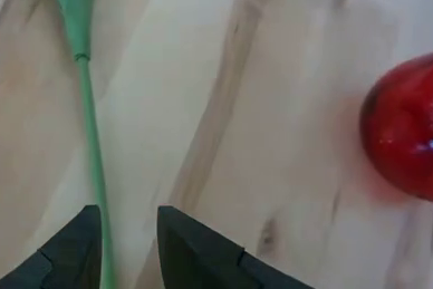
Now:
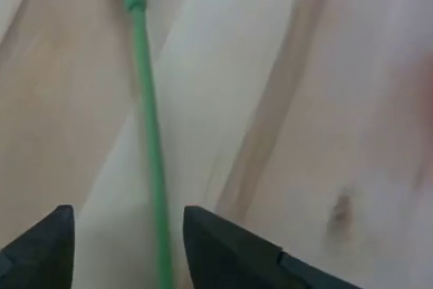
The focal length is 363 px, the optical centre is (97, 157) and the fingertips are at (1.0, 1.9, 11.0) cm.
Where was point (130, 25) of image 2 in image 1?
[76, 73]
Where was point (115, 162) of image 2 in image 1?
[63, 194]
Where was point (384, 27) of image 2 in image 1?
[303, 72]
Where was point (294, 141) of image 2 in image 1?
[225, 171]
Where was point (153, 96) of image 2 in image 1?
[97, 134]
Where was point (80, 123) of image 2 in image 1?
[32, 159]
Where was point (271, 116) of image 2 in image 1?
[205, 149]
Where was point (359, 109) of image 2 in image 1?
[283, 143]
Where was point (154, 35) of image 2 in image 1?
[97, 82]
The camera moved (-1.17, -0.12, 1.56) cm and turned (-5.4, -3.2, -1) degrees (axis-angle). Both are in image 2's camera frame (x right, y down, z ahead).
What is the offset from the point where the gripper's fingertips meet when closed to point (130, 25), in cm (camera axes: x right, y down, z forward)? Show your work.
In image 1: (76, 73)
Lens distortion: small
Corrected for the turn = (76, 73) rotated by (5.4, 3.2, 1) degrees = (98, 36)
Shift in x = 98 - 130 = -32 px
Pixels from centre = 98 - 97 = 1 px
Depth = (focal length * move right - pixels from centre * move ahead) / shift = (363 * (-1.17) - 1 * 1.56) / (-32) = (-424.71 - 1.56) / (-32) = -426.27 / (-32) = 13.3 cm
Right of the camera = (x - centre x) * depth / focal length = (130 - 97) * 13.3 / 363 = 1.2 cm
Down from the camera = (y - centre y) * depth / focal length = (25 - 157) * 13.3 / 363 = -4.8 cm
From the fingertips = (right, down, depth) - fingertips = (1.2, -4.8, 13.3) - (1.0, 1.9, 11.0) = (0.2, -6.7, 2.3) cm
Between the fingers? no
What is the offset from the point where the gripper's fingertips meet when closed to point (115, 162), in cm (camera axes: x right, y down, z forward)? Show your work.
In image 1: (63, 194)
Lens distortion: small
Corrected for the turn = (63, 194) rotated by (5.4, 3.2, 1) degrees = (83, 159)
Shift in x = 83 - 115 = -32 px
Pixels from centre = 83 - 97 = -14 px
Depth = (focal length * move right - pixels from centre * move ahead) / shift = (363 * (-1.17) - (-14) * 1.56) / (-32) = (-424.71 - (-21.84)) / (-32) = -402.87 / (-32) = 12.6 cm
Right of the camera = (x - centre x) * depth / focal length = (115 - 97) * 12.6 / 363 = 0.6 cm
Down from the camera = (y - centre y) * depth / focal length = (162 - 157) * 12.6 / 363 = 0.2 cm
From the fingertips = (right, down, depth) - fingertips = (0.6, 0.2, 12.6) - (1.0, 1.9, 11.0) = (-0.4, -1.7, 1.6) cm
Between the fingers? no
